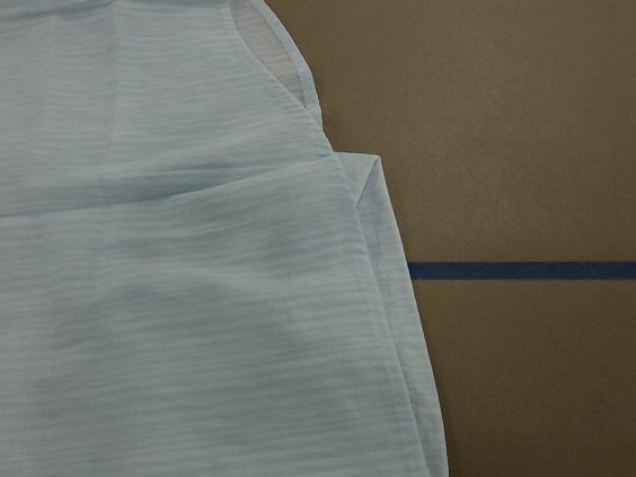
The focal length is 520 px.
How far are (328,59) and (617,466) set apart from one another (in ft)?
0.900

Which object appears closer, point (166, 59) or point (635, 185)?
point (635, 185)

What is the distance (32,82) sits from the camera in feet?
1.147

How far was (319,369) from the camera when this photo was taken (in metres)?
0.256

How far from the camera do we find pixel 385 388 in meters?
0.252

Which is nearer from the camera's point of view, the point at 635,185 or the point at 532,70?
the point at 635,185

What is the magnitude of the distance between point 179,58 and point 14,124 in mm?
113

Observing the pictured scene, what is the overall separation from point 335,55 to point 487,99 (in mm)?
101

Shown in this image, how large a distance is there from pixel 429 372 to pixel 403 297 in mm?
40

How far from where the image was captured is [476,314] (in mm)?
263

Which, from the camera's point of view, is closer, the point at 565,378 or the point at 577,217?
the point at 565,378

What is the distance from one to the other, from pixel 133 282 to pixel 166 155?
82 mm

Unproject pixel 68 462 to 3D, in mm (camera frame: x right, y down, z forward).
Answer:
(-118, 107, 250)

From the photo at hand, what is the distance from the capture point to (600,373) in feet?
0.810

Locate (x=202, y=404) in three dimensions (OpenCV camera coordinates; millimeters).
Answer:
(-56, 80, 253)

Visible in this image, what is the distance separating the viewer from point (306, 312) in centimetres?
26.4

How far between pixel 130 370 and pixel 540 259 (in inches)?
8.53

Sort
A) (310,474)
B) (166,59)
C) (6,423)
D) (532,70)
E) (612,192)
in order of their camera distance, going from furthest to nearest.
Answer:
(166,59), (532,70), (612,192), (6,423), (310,474)

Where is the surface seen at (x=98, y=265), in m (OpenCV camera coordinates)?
(-0.119, 0.015, 0.286)

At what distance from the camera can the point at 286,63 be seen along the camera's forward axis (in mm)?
338

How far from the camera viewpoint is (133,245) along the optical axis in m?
0.289

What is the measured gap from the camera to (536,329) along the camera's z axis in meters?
0.257

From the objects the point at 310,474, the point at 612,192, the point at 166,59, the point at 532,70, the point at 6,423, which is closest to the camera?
the point at 310,474
